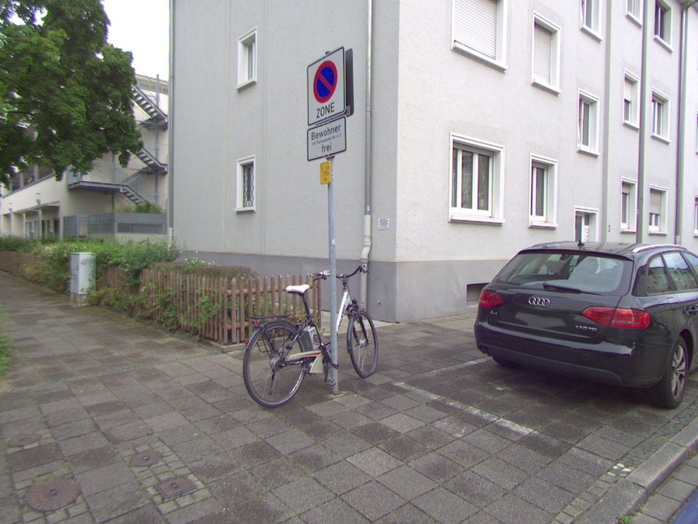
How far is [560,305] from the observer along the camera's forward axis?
4334mm

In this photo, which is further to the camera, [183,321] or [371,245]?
[371,245]

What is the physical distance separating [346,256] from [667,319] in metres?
5.55

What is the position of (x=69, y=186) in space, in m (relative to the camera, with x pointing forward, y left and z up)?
(27.35, 16.39, 4.27)

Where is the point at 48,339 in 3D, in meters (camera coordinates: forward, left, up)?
(6.61, 4.21, -1.05)

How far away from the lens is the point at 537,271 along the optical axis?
5695 mm

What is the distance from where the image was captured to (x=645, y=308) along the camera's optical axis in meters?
4.10

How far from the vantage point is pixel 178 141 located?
15102mm

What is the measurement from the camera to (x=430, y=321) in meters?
8.20

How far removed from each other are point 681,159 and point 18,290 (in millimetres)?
21960

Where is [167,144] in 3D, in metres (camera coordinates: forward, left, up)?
(15.84, 6.13, 3.80)

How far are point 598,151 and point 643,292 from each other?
34.7 ft

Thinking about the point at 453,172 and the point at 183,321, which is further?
the point at 453,172

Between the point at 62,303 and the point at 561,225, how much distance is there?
11616mm

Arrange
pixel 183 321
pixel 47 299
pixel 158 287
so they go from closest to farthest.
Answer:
pixel 183 321 < pixel 158 287 < pixel 47 299

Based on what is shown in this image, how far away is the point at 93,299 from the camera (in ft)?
31.8

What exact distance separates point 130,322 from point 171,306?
1343 mm

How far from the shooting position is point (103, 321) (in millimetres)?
8072

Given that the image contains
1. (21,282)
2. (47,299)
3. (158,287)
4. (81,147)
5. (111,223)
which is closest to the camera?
(158,287)

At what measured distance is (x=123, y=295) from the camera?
849cm

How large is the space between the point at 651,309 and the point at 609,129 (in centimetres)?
1133

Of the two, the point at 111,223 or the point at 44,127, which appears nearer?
the point at 44,127

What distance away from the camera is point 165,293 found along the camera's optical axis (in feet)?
23.3
